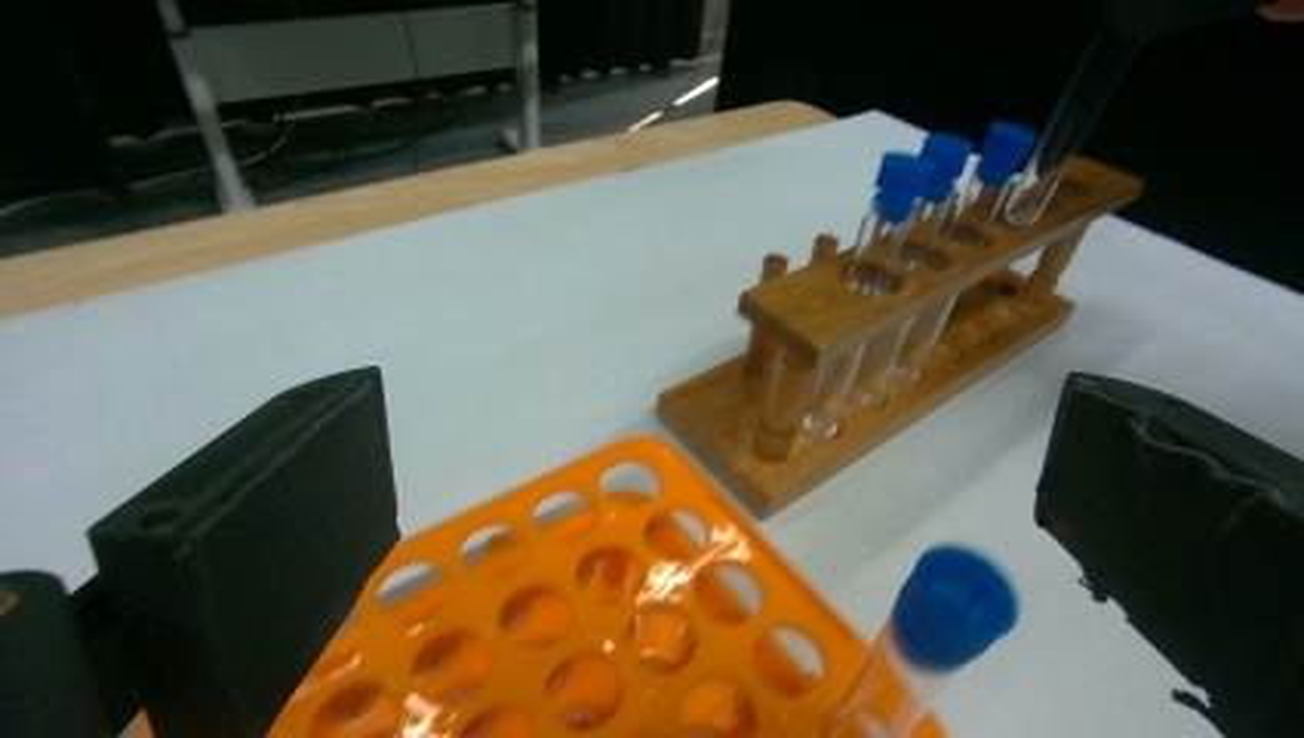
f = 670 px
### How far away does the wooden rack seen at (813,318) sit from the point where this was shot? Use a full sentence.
From the viewpoint of this photo, the wooden rack seen at (813,318) is 21.0 centimeters away.

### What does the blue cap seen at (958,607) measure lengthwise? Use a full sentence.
The true length of the blue cap seen at (958,607), not its pixel size, is 2.1 centimeters.

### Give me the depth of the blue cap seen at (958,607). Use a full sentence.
From the lens, the blue cap seen at (958,607) is about 10.4 centimeters away.

